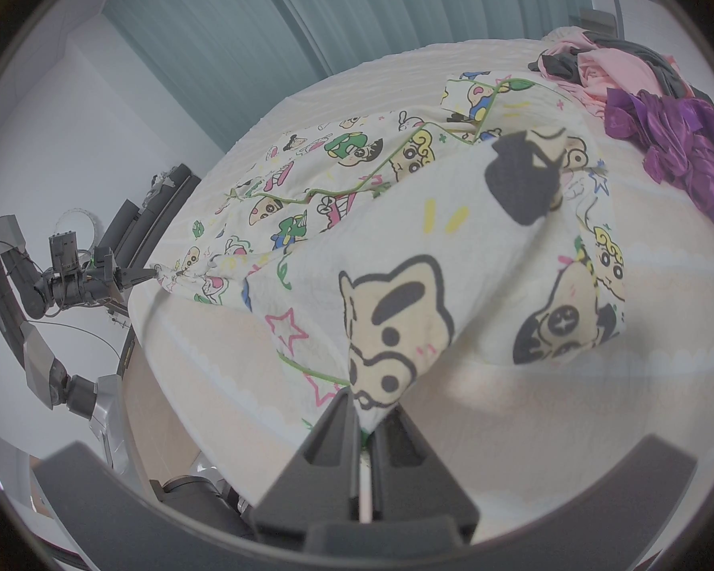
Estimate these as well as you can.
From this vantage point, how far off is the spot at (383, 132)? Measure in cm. 20.4 cm
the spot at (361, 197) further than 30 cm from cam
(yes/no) no
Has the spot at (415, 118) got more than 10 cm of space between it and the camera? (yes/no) yes
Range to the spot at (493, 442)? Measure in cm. 7.4 cm
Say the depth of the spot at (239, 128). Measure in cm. 152.3 cm
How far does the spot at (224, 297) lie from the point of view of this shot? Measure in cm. 19.1 cm
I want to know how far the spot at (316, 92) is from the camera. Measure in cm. 65.4 cm
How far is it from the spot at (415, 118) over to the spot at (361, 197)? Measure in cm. 13.6 cm
